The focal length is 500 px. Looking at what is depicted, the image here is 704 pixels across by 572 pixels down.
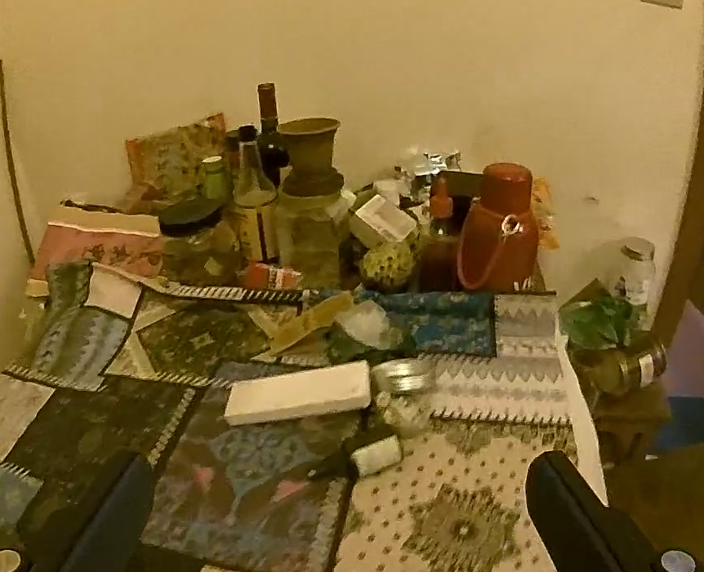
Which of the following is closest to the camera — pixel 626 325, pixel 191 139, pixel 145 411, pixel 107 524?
pixel 107 524

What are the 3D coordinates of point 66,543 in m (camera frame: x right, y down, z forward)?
(-0.050, 0.045, 0.069)

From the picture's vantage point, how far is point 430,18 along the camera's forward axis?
0.751 metres

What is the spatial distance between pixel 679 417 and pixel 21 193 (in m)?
1.965

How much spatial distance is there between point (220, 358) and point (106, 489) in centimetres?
52.8

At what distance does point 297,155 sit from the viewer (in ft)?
2.098

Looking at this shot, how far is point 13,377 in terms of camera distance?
579mm

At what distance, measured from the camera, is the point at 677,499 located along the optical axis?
2.064ft

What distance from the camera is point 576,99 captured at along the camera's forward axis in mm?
776

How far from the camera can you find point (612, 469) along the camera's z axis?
2.319ft

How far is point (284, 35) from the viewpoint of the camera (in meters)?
0.803

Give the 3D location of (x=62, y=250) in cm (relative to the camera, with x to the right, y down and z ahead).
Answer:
(-46.2, -6.5, 70.9)

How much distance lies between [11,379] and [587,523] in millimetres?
725

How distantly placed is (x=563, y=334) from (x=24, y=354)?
873 millimetres

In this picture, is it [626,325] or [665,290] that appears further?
[665,290]

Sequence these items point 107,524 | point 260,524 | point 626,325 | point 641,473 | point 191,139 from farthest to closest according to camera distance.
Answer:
point 191,139, point 626,325, point 641,473, point 260,524, point 107,524

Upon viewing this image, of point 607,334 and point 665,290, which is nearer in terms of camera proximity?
point 607,334

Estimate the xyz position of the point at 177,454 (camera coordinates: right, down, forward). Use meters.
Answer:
(-0.179, 0.171, 0.471)

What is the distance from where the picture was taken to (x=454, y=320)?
624mm

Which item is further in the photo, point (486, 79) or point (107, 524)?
point (486, 79)

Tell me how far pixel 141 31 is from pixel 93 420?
728 mm

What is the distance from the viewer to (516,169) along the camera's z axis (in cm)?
57.0

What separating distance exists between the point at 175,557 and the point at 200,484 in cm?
8.4
